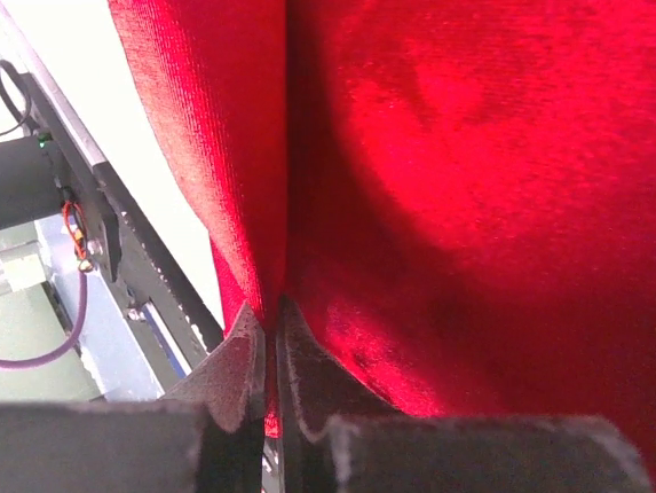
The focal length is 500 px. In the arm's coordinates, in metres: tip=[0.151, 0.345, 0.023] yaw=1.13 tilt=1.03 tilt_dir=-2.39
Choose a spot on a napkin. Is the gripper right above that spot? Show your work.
Napkin: at (498, 170)
Going straight down, the gripper lands at: (302, 293)
Error right in the image ≈ 0.053 m
Error up in the image ≈ 0.061 m
Image right, in the arm's axes = (cos(yaw), sin(yaw)) = (cos(1.13), sin(1.13)) = (0.427, 0.904)
Image up, in the arm's axes = (-sin(yaw), cos(yaw)) = (-0.904, 0.427)
Move = error right × image right + error up × image up = 0.053 × (0.427, 0.904) + 0.061 × (-0.904, 0.427) = (-0.033, 0.074) m
Target = tip + move = (0.151, 0.345) + (-0.033, 0.074) = (0.118, 0.419) m
Length of the move = √((-0.033)² + 0.074²) = 0.081 m
Lined up (within 0.02 m)? 0.081 ≥ 0.02, so no
